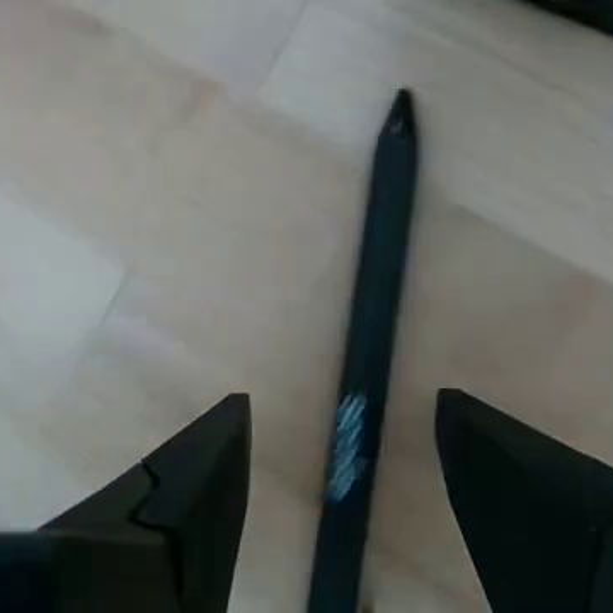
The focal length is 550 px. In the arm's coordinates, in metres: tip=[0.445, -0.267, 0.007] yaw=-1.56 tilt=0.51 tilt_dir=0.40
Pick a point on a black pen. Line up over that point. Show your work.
Black pen: at (366, 368)
Going straight down, the gripper lands at: (343, 407)
Offset right in the image: about 0.005 m
Offset up in the image: about 0.008 m
Image right, in the arm's axes = (cos(yaw), sin(yaw)) = (cos(-1.56), sin(-1.56)) = (0.011, -1.000)
Image up, in the arm's axes = (-sin(yaw), cos(yaw)) = (1.000, 0.011)
Move = offset right * image right + offset up * image up = 0.005 * (0.011, -1.000) + 0.008 * (1.000, 0.011) = (0.008, -0.005) m
Goal = tip + move = (0.445, -0.267) + (0.008, -0.005) = (0.453, -0.272) m
Length of the move = sqrt(0.008^2 + (-0.005)^2) = 0.009 m
Lined up before moving (within 0.02 m)? 0.009 < 0.02, so yes
